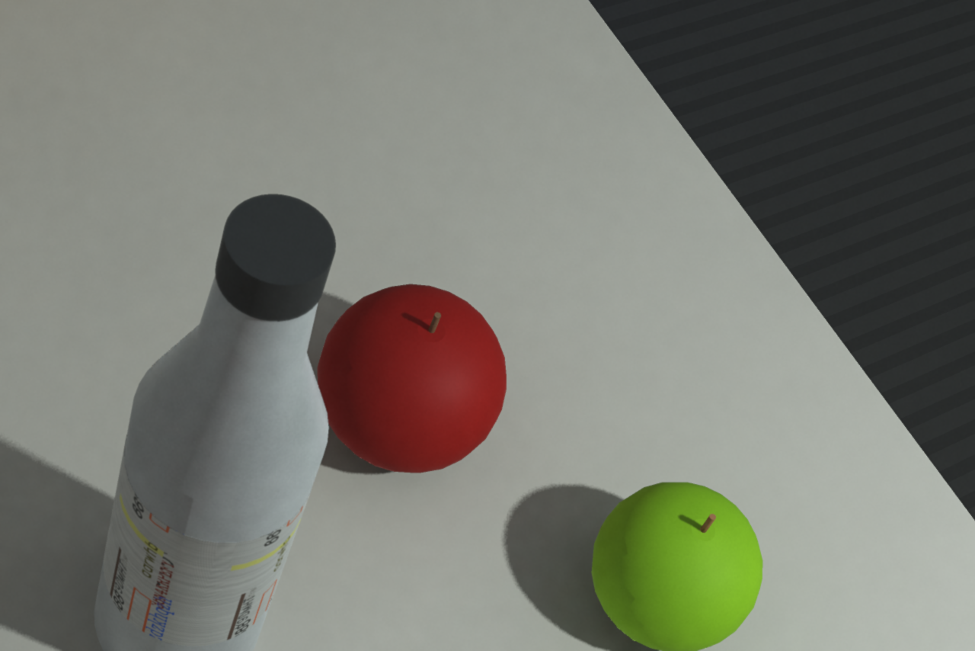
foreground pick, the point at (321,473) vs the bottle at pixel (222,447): the bottle at pixel (222,447)
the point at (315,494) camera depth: 72.7cm
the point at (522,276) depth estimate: 81.2cm
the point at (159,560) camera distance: 59.3cm
